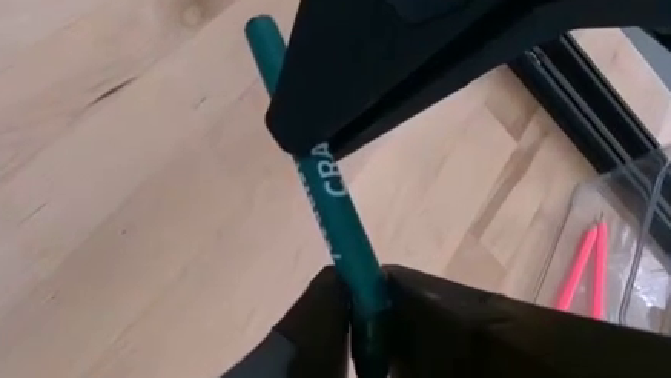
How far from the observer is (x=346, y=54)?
9.1 cm

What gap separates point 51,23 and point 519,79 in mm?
387

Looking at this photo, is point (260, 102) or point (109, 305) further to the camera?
point (260, 102)

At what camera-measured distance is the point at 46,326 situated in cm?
23.4

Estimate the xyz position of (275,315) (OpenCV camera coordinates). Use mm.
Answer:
(-36, 76, 294)

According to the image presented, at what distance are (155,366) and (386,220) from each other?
180 millimetres

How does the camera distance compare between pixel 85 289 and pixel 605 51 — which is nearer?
pixel 85 289

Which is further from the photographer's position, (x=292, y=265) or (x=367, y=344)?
(x=292, y=265)

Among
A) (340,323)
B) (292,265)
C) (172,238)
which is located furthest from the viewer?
(292,265)

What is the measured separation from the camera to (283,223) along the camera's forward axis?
1.029ft

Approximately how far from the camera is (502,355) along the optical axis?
0.06m

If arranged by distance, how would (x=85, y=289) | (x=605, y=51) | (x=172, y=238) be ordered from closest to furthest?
(x=85, y=289), (x=172, y=238), (x=605, y=51)

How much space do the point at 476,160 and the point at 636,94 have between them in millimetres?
268

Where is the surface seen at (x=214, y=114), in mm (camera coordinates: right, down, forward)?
(-77, -47, 312)

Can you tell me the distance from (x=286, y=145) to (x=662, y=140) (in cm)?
58.7

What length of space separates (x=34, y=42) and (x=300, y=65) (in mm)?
244

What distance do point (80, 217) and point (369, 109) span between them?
21.3 centimetres

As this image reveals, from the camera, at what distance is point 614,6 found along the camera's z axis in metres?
0.09

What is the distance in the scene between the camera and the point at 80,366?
0.774 ft

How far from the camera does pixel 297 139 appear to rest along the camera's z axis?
10.1 centimetres

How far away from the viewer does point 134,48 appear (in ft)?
0.98

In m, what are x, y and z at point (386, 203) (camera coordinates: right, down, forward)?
(0.036, 0.011, 0.358)

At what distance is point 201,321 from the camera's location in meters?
0.27
